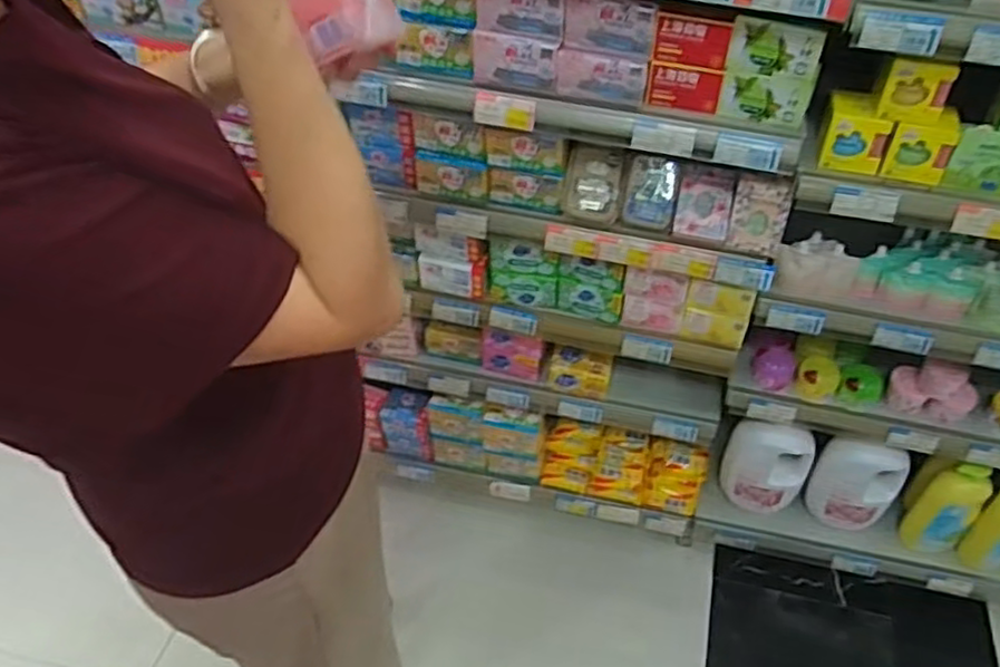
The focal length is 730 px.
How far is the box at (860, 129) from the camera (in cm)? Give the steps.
Opposite edges: (865, 95), (849, 174)
Real size: about 10.1 cm
Apparent size = sqrt((865 - 849)^2 + (174 - 95)^2) = 81 px
Depth = focal length * real size / apparent size = 730 * 10.1 / 81 = 91.0 cm
